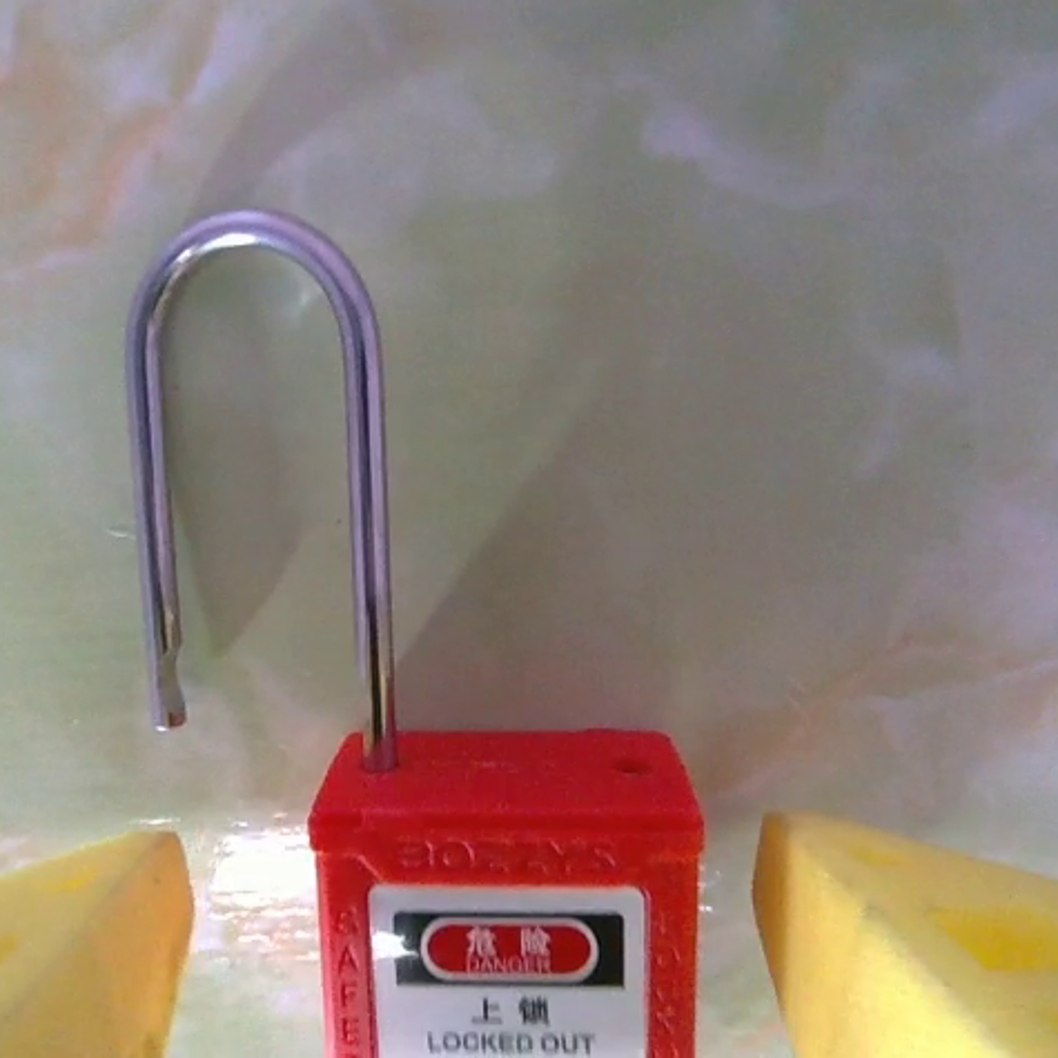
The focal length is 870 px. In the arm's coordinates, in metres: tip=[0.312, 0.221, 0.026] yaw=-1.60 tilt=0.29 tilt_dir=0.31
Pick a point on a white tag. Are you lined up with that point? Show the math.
White tag: at (484, 970)
Where the gripper would land: (470, 864)
Gap right in the picture: about 0.002 m
Gap up in the picture: about -0.007 m
Picture right, in the arm's axes = (cos(yaw), sin(yaw)) = (cos(-1.60), sin(-1.60)) = (-0.029, -1.000)
Picture up, in the arm's axes = (-sin(yaw), cos(yaw)) = (1.000, -0.029)
Move = gap right * picture right + gap up * picture up = 0.002 * (-0.029, -1.000) + (-0.007) * (1.000, -0.029) = (-0.007, -0.002) m
Goal = tip + move = (0.312, 0.221) + (-0.007, -0.002) = (0.305, 0.219) m
Distance to move = sqrt((-0.007)^2 + (-0.002)^2) = 0.007 m
Lined up (within 0.02 m)? 0.007 < 0.02, so yes
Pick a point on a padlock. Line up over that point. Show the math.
Padlock: at (508, 874)
Where the gripper would land: (470, 864)
Gap right in the picture: about 0.005 m
Gap up in the picture: about 0.003 m
Picture right, in the arm's axes = (cos(yaw), sin(yaw)) = (cos(-1.60), sin(-1.60)) = (-0.029, -1.000)
Picture up, in the arm's axes = (-sin(yaw), cos(yaw)) = (1.000, -0.029)
Move = gap right * picture right + gap up * picture up = 0.005 * (-0.029, -1.000) + 0.003 * (1.000, -0.029) = (0.003, -0.005) m
Goal = tip + move = (0.312, 0.221) + (0.003, -0.005) = (0.315, 0.216) m
Distance to move = sqrt(0.003^2 + (-0.005)^2) = 0.006 m
Lined up before moving (within 0.02 m)? 0.006 < 0.02, so yes
